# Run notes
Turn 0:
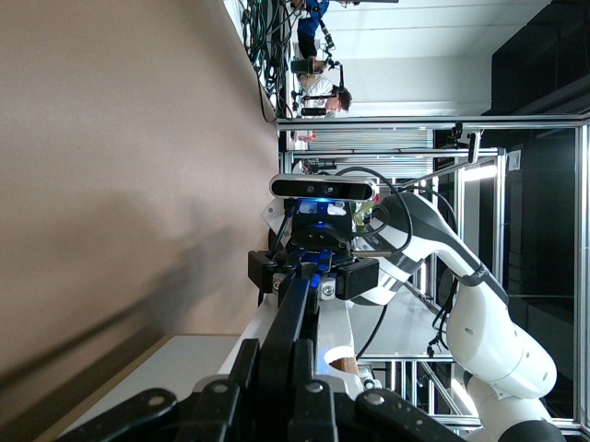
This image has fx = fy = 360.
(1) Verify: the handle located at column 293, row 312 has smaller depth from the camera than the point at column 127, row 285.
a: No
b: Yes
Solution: b
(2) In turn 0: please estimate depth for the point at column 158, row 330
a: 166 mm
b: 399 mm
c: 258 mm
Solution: b
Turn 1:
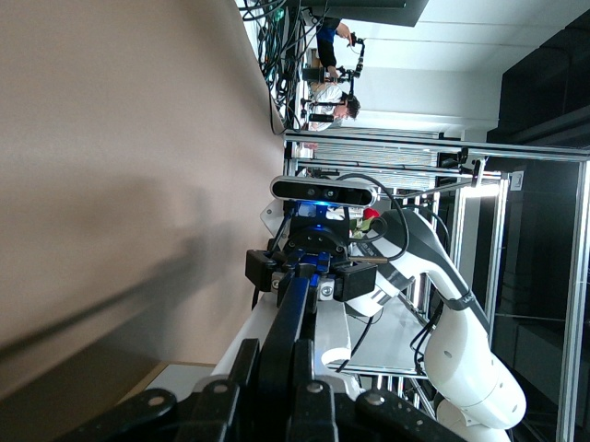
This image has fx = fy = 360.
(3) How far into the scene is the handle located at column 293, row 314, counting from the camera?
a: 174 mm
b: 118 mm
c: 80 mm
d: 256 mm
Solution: a
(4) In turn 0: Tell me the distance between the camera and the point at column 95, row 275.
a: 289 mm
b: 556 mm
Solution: a
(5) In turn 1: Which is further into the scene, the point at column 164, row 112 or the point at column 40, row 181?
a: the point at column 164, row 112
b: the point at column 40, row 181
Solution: a
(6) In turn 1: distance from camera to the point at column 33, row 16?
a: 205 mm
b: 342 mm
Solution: a
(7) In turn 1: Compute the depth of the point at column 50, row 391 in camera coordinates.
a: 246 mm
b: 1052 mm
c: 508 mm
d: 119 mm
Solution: a
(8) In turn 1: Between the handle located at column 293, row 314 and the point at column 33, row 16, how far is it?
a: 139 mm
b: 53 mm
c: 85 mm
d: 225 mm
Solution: d
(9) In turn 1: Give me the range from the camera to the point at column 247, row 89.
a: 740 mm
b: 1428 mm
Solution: a
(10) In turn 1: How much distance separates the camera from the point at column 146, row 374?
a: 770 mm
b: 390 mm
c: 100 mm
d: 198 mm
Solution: b
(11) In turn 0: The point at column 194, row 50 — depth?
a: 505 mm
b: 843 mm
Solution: a
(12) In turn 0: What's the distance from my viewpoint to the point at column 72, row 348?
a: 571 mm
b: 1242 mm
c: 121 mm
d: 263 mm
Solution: d
